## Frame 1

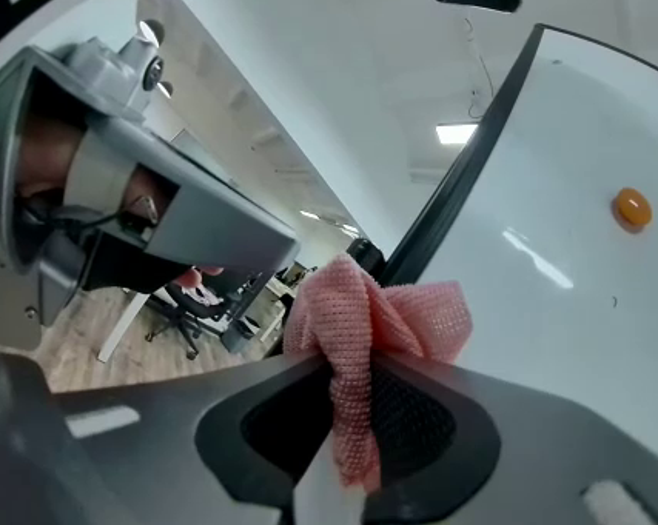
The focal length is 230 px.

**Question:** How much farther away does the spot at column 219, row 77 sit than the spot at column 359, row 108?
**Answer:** ~0.8 metres

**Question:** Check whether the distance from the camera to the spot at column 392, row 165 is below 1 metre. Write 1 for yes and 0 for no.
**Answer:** 0

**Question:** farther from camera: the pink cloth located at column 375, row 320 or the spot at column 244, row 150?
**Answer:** the spot at column 244, row 150

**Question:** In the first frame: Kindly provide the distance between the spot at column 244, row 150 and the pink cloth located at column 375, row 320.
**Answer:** ~6.3 metres

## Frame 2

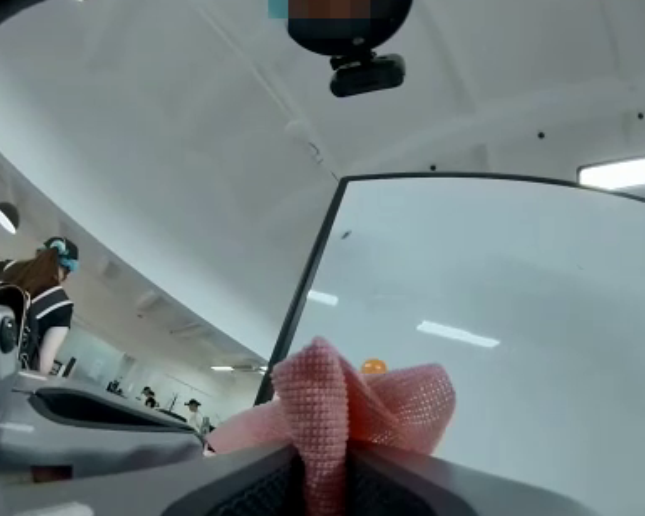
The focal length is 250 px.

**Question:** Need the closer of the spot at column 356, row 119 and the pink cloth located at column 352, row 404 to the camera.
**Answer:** the pink cloth located at column 352, row 404

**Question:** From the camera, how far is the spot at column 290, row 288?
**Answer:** ~3.8 metres

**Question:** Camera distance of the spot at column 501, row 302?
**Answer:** ~0.3 metres

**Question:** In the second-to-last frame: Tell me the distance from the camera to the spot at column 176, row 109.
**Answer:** ~4.5 metres

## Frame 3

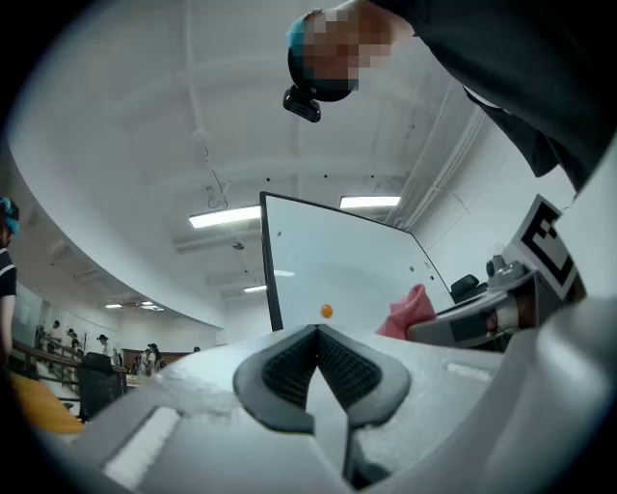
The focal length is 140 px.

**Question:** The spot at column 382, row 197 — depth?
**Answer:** ~2.3 metres

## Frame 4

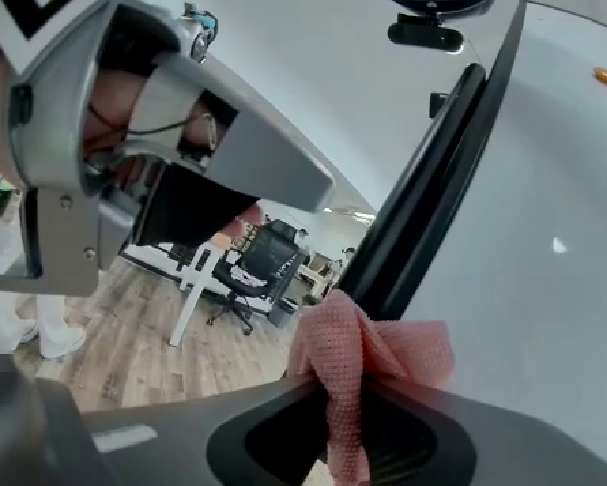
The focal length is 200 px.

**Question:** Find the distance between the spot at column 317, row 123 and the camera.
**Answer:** ~2.4 metres

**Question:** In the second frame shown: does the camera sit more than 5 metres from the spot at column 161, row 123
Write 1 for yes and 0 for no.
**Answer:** 0

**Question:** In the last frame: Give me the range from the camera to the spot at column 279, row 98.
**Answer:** ~2.1 metres

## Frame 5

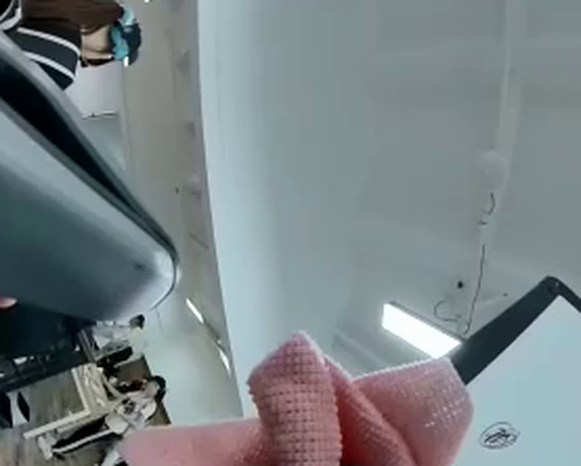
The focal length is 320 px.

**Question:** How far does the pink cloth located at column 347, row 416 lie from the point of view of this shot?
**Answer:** ~0.1 metres

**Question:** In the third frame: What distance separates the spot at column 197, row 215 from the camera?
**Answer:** ~1.7 metres

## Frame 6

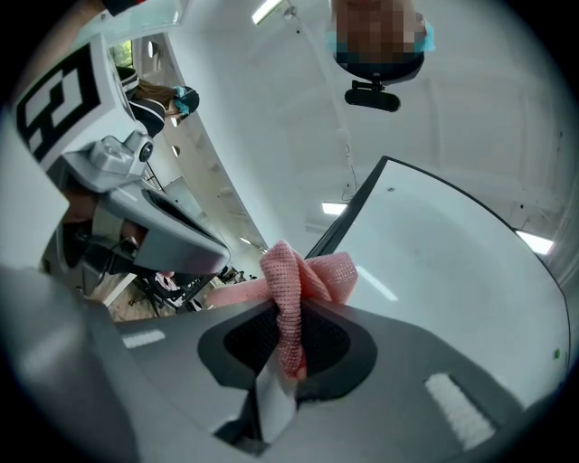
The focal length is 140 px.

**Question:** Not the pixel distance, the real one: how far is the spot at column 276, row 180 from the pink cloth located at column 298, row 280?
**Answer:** ~3.0 metres

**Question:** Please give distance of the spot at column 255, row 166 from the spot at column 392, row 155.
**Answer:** ~2.4 metres

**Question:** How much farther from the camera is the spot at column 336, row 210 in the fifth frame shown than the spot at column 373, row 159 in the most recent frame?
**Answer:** 1.1 metres

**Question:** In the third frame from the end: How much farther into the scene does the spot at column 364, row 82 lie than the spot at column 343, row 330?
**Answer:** ~2.3 metres

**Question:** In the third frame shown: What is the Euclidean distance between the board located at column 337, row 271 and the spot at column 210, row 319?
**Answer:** ~5.0 metres

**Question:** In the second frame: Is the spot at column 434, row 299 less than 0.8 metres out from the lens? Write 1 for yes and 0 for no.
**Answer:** 1

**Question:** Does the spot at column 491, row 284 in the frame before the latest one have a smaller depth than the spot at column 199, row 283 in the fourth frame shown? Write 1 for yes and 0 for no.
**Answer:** 0

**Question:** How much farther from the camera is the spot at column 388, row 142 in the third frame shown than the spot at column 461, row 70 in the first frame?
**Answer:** 0.6 metres

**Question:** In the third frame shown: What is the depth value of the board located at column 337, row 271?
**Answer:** ~0.5 metres

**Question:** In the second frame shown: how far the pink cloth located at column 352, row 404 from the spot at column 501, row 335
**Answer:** ~0.3 metres

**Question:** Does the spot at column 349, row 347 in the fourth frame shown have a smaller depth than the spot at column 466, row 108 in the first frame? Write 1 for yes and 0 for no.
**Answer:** 1

